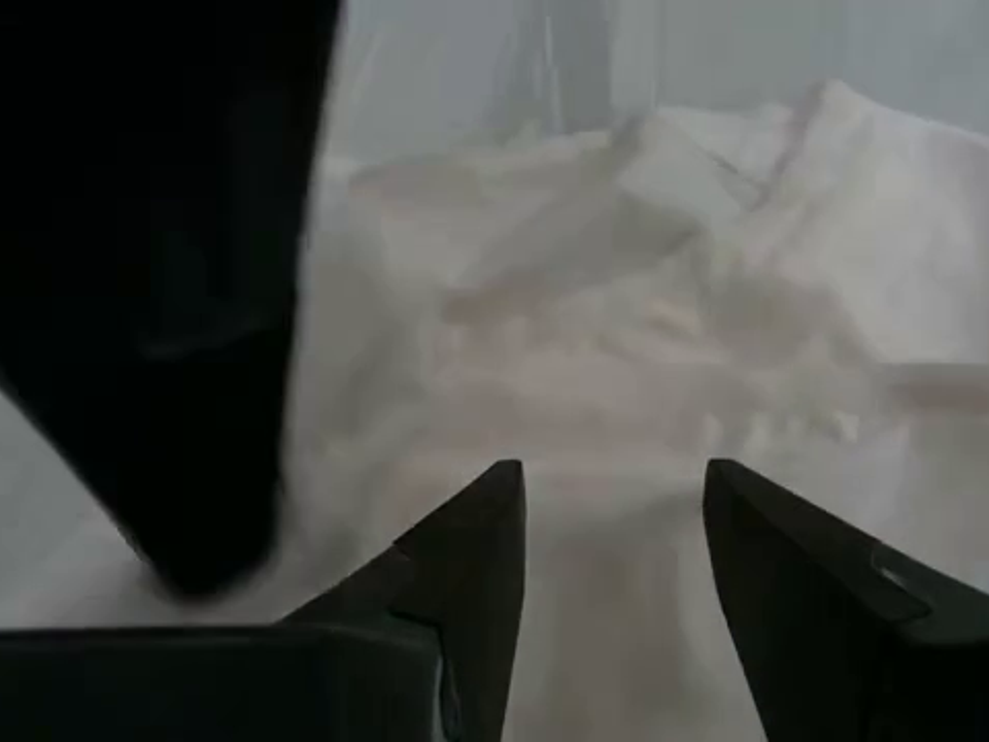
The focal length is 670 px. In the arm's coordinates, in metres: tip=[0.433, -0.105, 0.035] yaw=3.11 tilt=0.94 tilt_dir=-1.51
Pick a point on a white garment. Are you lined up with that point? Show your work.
White garment: pixel (831, 291)
Spot straight below the gripper: (617, 517)
Error right in the image ≈ 0.046 m
Error up in the image ≈ 0.042 m
Image right, in the arm's axes = (cos(yaw), sin(yaw)) = (cos(3.11), sin(3.11)) = (-1.000, 0.032)
Image up, in the arm's axes = (-sin(yaw), cos(yaw)) = (-0.032, -1.000)
Move = error right × image right + error up × image up = 0.046 × (-1.000, 0.032) + 0.042 × (-0.032, -1.000) = (-0.047, -0.041) m
Target = tip + move = (0.433, -0.105) + (-0.047, -0.041) = (0.386, -0.146) m
Length of the move = √((-0.047)² + (-0.041)²) = 0.062 m
Lined up (within 0.02 m)? 0.062 ≥ 0.02, so no
